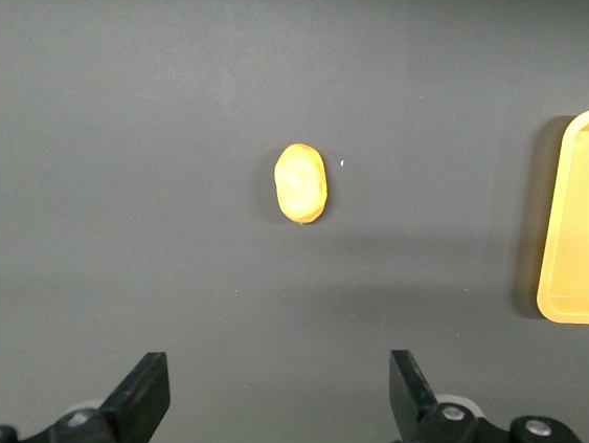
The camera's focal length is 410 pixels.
Which one's nearer, the surface at (519, 437) or the surface at (150, 333)? The surface at (519, 437)
How far away does the surface at (145, 86) sit from the point where this was shot, in mm? A rough figure will do. 503 millimetres
I need to know which of the surface at (122, 406) and the surface at (7, 314) is farther from the camera. The surface at (7, 314)
